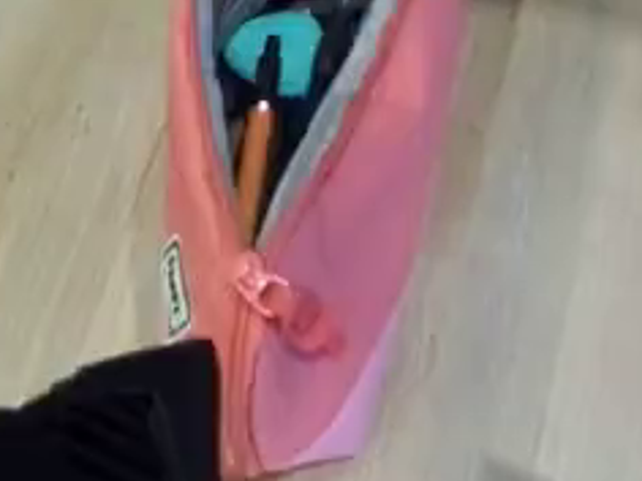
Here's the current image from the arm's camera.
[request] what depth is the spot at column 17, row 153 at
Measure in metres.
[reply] It's roughly 0.430 m from the lens.
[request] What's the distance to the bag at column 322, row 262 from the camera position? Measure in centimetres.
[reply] It's 32.6 cm away.
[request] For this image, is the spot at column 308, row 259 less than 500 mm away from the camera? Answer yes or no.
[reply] Yes.
